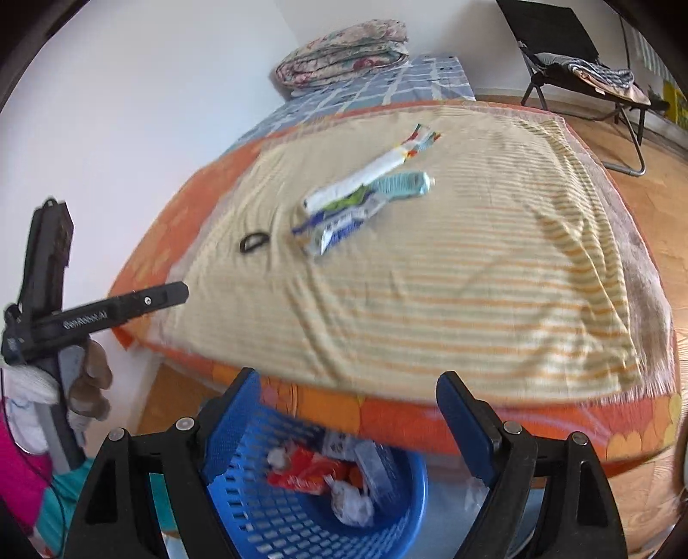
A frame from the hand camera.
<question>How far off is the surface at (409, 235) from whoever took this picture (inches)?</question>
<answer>9 inches</answer>
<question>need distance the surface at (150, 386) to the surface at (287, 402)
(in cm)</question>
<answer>89 centimeters</answer>
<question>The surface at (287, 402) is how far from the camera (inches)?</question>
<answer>8 inches</answer>
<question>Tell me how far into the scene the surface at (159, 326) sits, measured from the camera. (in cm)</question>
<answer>33 centimeters</answer>
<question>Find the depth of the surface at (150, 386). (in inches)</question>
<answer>29 inches</answer>
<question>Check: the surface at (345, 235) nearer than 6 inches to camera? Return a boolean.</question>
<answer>false</answer>
